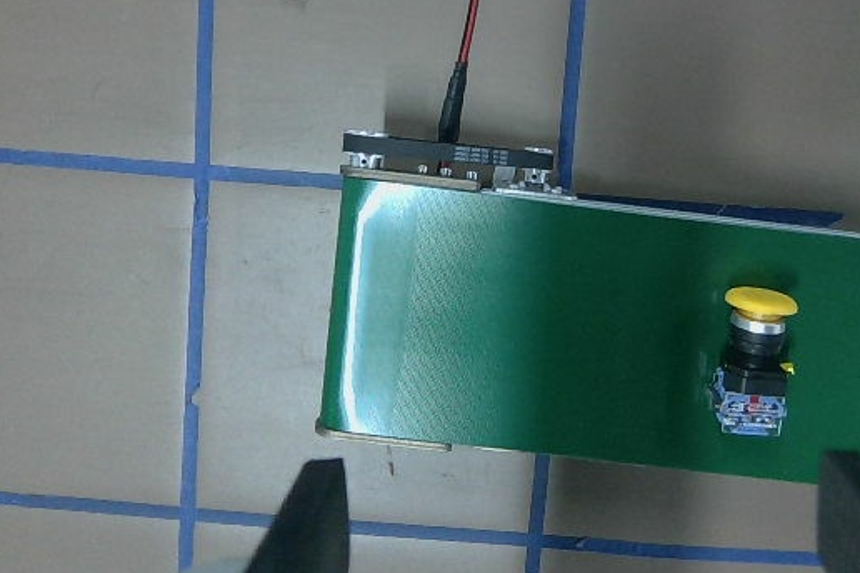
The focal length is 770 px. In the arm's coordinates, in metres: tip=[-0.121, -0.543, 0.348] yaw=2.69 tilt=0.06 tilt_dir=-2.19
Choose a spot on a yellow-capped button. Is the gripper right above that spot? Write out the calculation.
Yellow-capped button: at (757, 303)
Spot straight below the gripper: (537, 267)
Offset right in the image: about 0.121 m
Offset up in the image: about -0.020 m
Image right, in the arm's axes = (cos(yaw), sin(yaw)) = (cos(2.69), sin(2.69)) = (-0.900, 0.436)
Image up, in the arm's axes = (-sin(yaw), cos(yaw)) = (-0.436, -0.900)
Move = offset right * image right + offset up * image up = 0.121 * (-0.900, 0.436) + (-0.020) * (-0.436, -0.900) = (-0.100, 0.071) m
Goal = tip + move = (-0.121, -0.543) + (-0.100, 0.071) = (-0.221, -0.472) m
Length of the move = sqrt((-0.100)^2 + 0.071^2) = 0.123 m
Lined up (within 0.02 m)? 0.123 >= 0.02, so no
